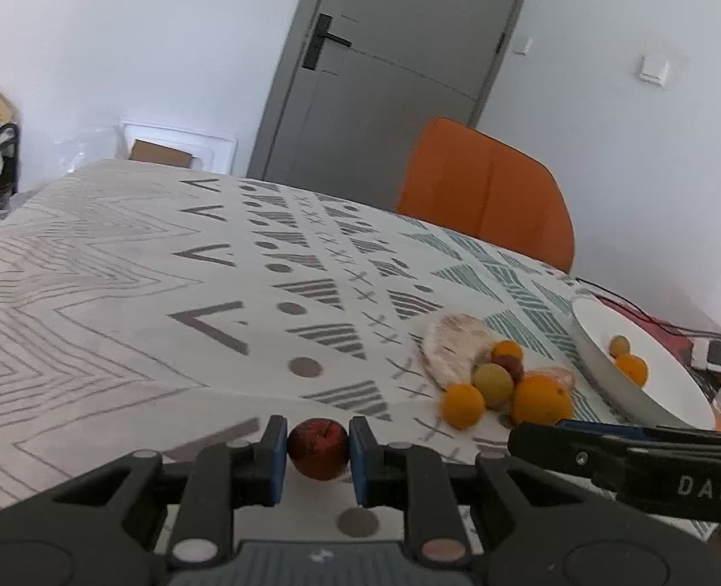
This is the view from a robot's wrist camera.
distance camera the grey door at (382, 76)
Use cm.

155.5 centimetres.

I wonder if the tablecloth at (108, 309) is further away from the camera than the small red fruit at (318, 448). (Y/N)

Y.

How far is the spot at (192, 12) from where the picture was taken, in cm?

122.9 centimetres.

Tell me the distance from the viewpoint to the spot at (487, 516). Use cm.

8.0 centimetres.

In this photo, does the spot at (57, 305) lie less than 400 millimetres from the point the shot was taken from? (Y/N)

Y.

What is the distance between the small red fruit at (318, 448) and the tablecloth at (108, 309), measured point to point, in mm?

148 millimetres.

